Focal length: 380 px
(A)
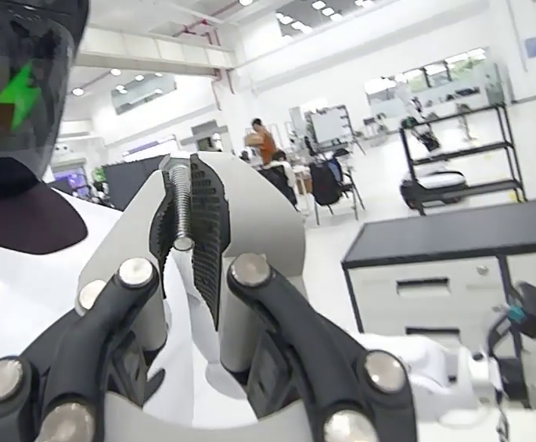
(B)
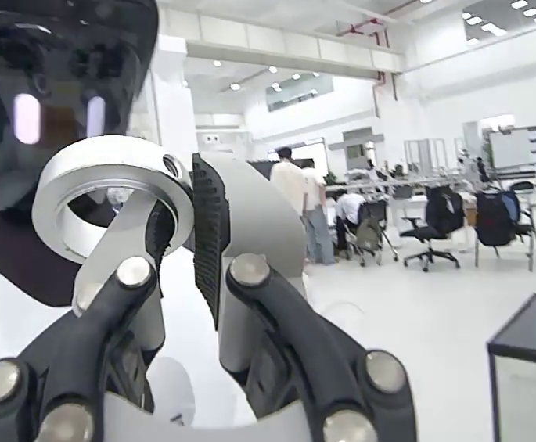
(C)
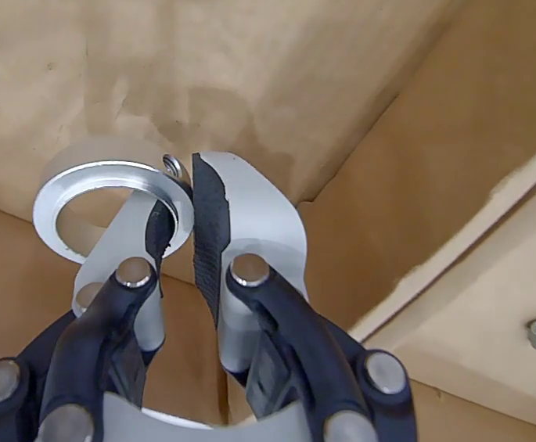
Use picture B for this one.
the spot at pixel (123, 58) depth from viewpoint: 0.9 ft
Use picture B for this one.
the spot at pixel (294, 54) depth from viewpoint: 21.0 ft
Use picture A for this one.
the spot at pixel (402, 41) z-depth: 22.5 ft
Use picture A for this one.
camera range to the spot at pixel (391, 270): 3.3 ft
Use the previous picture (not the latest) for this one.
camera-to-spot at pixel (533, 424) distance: 2.6 ft
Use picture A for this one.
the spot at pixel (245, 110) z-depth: 25.7 ft
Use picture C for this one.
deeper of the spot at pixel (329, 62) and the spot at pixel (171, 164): the spot at pixel (329, 62)
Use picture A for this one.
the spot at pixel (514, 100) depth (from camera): 20.8 ft
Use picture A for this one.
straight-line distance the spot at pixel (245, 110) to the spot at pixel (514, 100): 15.7 ft
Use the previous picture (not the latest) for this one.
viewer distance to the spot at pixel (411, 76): 24.5 ft
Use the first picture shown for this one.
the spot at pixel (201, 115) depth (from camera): 24.1 ft
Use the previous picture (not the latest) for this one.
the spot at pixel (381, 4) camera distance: 21.6 ft
